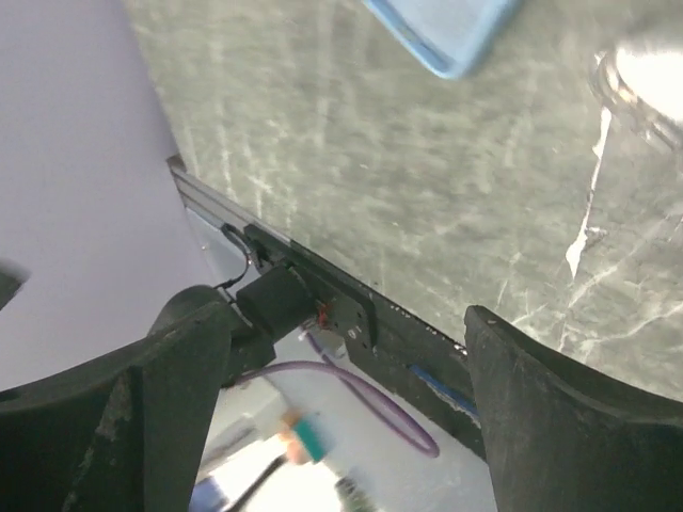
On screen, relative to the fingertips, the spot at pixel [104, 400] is lower.
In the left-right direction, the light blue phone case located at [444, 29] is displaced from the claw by 42mm right.
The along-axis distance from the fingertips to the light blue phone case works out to 135mm.
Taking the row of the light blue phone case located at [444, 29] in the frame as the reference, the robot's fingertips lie below it.
